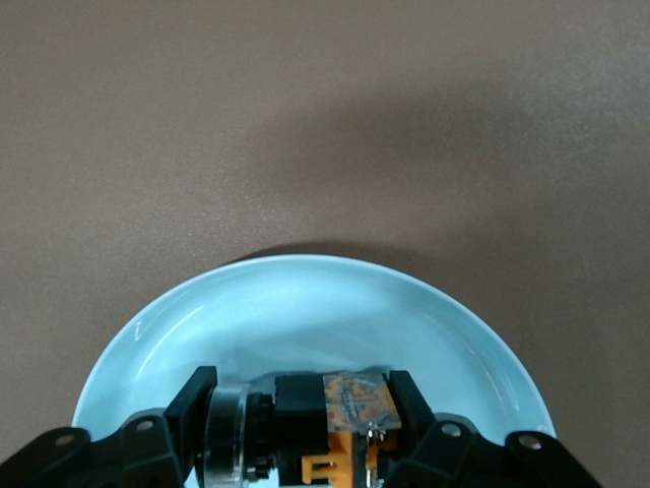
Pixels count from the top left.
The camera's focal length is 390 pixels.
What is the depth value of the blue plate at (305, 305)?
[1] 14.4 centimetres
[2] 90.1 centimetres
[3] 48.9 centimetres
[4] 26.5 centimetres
1
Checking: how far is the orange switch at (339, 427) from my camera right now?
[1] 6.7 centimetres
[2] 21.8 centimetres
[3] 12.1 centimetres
3
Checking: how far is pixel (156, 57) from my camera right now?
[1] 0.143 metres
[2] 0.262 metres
1
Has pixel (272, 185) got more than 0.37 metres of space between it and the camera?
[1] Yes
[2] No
2
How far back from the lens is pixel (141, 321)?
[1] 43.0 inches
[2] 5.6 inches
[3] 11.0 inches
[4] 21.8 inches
2
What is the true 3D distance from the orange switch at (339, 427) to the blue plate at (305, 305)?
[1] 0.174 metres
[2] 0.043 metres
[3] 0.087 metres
2
